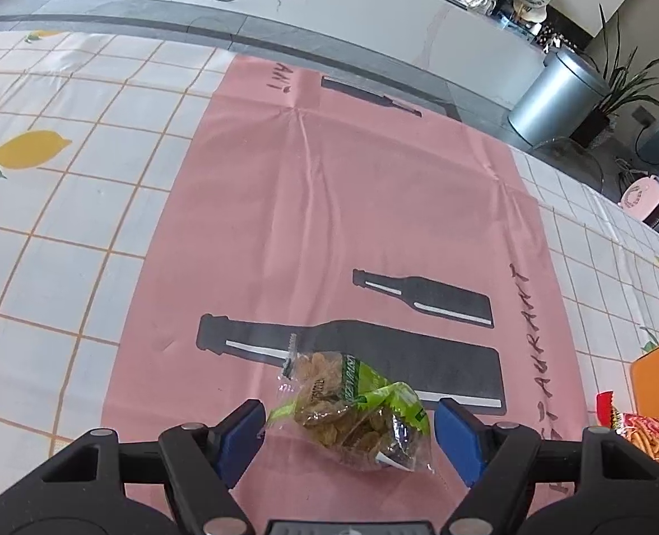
The real-world distance between pixel (178,401) and pixel (524,256) is approximately 27.6 cm.
Depth comparison of pixel (178,401) and pixel (524,256): the farther is pixel (524,256).
The distance from the camera to pixel (293,173) comes out to 27.3 cm.
From the viewpoint of this photo, pixel (120,264) is 19.6 cm away.
The actual distance between pixel (323,464) and pixel (293,173) is close to 18.2 cm.
The camera sees pixel (242,50) at a depth of 116.1 cm.
Pixel (242,50) and pixel (120,264) are 119.0 cm apart.
